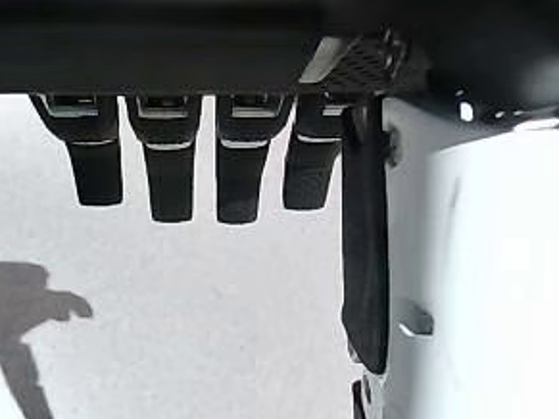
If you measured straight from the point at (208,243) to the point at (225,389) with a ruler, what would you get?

That's roughly 0.156 metres.

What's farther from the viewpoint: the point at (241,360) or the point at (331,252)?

The more distant is the point at (331,252).

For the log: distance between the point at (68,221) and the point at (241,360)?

Just about 0.228 metres.

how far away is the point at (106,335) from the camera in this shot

Maybe 0.581 metres.

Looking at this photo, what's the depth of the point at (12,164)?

Estimated at 0.587 metres.

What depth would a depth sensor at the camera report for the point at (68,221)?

It's 0.597 metres away.

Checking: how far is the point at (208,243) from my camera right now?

Estimated at 0.668 metres.

